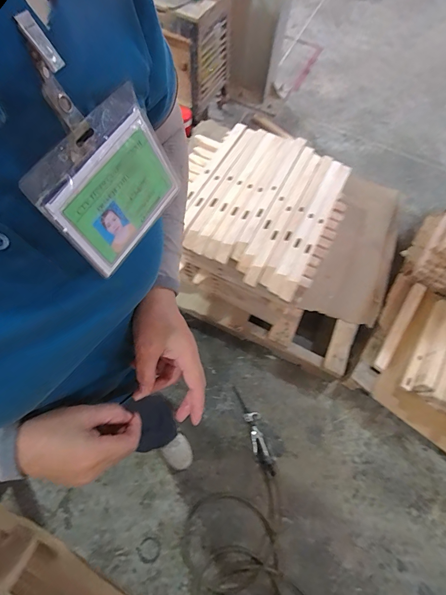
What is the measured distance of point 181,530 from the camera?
1068 mm

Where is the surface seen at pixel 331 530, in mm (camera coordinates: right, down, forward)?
(360, 773, 1084)

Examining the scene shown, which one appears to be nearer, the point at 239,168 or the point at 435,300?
the point at 239,168

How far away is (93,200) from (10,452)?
224 mm

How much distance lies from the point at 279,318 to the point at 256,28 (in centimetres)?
163.7

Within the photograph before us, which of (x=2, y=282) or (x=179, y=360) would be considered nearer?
(x=2, y=282)

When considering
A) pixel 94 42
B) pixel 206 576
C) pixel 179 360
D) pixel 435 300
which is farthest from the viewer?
pixel 435 300

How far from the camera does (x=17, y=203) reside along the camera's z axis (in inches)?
7.32

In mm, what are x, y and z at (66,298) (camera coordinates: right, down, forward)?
(-105, 0, 219)

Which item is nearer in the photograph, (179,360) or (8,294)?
(8,294)

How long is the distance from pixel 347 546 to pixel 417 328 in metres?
0.807

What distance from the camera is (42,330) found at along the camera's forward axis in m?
0.216

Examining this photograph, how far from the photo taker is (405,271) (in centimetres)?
141.3

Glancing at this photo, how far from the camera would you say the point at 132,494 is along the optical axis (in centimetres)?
111.0

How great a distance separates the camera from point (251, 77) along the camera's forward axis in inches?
76.63

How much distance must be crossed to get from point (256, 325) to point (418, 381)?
0.609 meters

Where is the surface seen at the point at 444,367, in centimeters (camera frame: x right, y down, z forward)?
(79.9, 25.2, 117.7)

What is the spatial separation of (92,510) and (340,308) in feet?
3.763

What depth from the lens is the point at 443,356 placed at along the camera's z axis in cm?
120.1

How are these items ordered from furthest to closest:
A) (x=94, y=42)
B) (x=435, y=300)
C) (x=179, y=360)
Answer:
(x=435, y=300)
(x=179, y=360)
(x=94, y=42)

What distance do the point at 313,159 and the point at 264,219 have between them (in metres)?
0.335

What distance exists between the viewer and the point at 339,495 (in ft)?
3.727

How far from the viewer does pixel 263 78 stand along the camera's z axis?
1931 mm
